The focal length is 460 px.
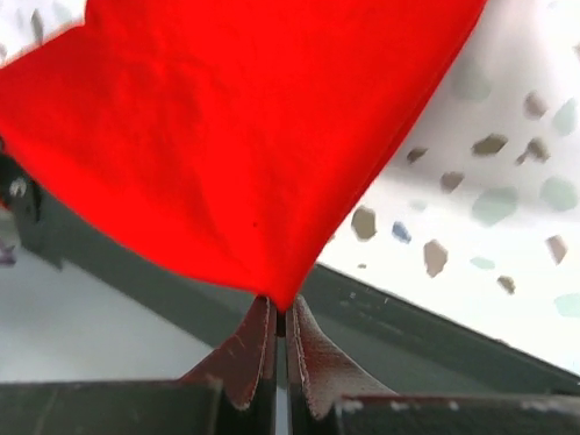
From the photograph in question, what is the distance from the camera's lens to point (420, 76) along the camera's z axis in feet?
0.60

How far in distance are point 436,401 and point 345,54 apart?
18.3 centimetres

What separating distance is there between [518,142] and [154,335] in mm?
316

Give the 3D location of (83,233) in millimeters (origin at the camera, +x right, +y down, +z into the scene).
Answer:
(-176, 13, 386)

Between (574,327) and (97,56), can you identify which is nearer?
(574,327)

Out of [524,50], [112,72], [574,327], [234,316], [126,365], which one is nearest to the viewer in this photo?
[524,50]

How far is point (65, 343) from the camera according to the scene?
48.6 cm

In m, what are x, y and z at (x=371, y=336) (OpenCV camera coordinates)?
(0.048, 0.070, 0.267)

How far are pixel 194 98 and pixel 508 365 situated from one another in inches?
8.15

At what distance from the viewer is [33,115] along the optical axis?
0.22 metres

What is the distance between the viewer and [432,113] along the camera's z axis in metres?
0.21

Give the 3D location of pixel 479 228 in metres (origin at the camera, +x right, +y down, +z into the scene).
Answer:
(0.089, 0.005, 0.215)

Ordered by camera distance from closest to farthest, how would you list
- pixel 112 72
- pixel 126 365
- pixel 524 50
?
1. pixel 524 50
2. pixel 112 72
3. pixel 126 365

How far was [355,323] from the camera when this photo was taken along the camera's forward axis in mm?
269

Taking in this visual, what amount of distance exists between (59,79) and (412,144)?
0.18m

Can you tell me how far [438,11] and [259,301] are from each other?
5.08 inches

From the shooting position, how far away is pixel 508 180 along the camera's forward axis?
20.0cm

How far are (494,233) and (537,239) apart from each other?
0.059 ft

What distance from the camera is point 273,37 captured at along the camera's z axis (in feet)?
0.69

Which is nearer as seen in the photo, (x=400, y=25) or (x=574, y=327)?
(x=400, y=25)

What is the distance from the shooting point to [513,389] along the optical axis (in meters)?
0.03

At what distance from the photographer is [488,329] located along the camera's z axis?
0.23m
